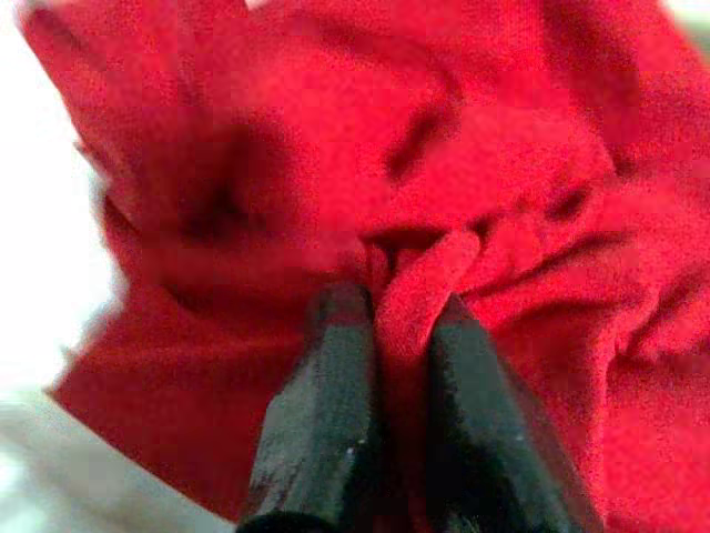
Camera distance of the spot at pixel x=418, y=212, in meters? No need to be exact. Looks like 0.10 m.
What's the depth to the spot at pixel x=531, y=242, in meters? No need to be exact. Approximately 0.10 m.
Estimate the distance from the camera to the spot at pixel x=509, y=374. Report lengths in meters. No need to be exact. Around 0.06 m.
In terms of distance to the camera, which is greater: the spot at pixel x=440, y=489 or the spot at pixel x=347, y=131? The spot at pixel x=347, y=131 is further.
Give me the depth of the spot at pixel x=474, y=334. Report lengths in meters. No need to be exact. 0.07 m.
